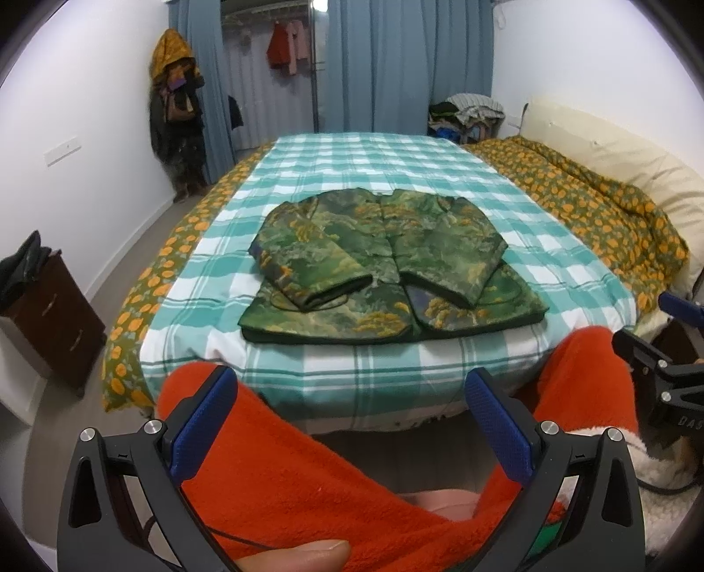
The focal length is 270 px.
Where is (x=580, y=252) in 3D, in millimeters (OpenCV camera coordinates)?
(747, -121, 627)

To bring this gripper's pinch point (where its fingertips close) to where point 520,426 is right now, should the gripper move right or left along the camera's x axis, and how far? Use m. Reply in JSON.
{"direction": "right", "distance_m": 0.061}

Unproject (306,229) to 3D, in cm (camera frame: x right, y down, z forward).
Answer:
(-9.0, -13.5, 59.4)

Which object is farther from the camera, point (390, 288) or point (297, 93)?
point (297, 93)

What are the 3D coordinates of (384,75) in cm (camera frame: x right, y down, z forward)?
(39.4, -225.0, 218.0)

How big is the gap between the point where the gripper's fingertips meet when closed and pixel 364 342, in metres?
0.262

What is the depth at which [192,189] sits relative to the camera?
253.7cm

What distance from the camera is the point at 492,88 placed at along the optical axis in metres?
2.143

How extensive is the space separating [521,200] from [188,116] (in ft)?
9.082

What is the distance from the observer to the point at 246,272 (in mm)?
569

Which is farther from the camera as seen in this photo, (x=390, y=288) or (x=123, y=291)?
(x=123, y=291)

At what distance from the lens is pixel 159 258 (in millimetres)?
615

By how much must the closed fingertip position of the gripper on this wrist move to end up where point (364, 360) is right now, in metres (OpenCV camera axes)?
(0.025, 0.067, 0.253)

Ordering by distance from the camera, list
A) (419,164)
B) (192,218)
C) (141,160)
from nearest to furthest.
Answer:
(192,218), (419,164), (141,160)

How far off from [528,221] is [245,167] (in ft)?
4.420

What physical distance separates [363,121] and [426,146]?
4.352 ft

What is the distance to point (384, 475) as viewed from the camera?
575 millimetres

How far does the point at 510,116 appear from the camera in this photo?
6.613 feet

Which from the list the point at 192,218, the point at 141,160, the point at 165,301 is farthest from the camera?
the point at 141,160

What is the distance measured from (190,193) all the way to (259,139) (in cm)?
136.9

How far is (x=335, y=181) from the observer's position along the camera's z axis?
1048mm

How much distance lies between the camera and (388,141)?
5.611ft

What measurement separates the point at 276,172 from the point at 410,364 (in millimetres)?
1109

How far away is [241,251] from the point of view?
63.8 cm

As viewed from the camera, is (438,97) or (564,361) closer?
(564,361)

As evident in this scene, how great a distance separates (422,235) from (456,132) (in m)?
2.465

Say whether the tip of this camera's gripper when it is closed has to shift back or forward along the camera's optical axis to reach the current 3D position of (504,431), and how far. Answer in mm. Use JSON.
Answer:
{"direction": "back", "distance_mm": 52}
